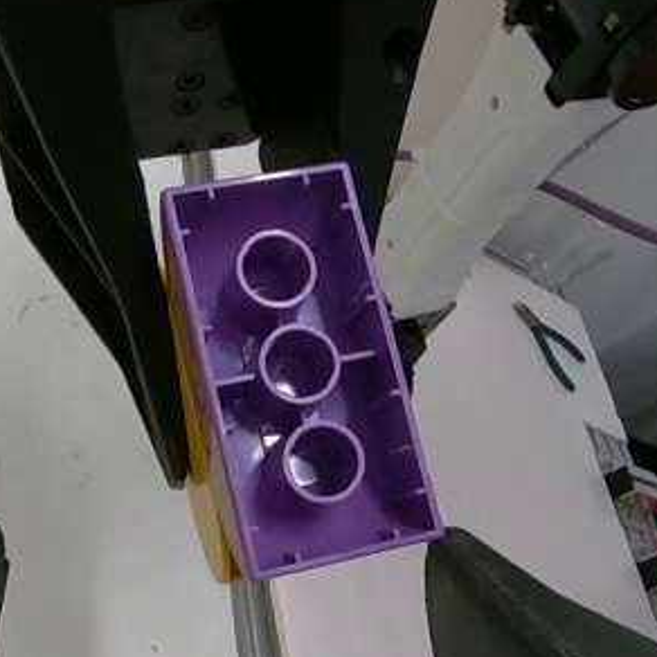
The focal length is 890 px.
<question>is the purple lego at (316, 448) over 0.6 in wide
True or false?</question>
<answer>True.</answer>
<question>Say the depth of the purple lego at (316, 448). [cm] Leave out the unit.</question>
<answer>14.5</answer>
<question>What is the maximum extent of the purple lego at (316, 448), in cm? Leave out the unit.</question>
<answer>6.3</answer>
